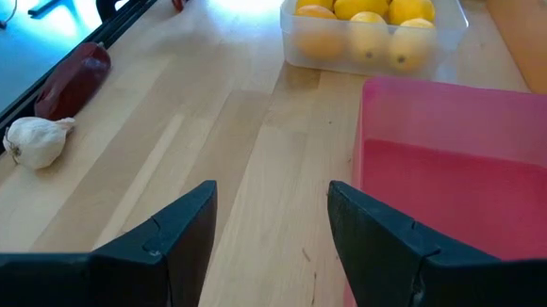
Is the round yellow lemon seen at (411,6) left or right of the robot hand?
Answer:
Right.
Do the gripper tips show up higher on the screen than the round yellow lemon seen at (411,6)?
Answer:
No.
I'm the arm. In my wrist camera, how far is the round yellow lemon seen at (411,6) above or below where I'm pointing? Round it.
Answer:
8 centimeters up.
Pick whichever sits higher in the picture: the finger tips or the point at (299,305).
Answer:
The finger tips.
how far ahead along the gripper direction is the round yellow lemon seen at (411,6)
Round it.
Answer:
31 centimeters.
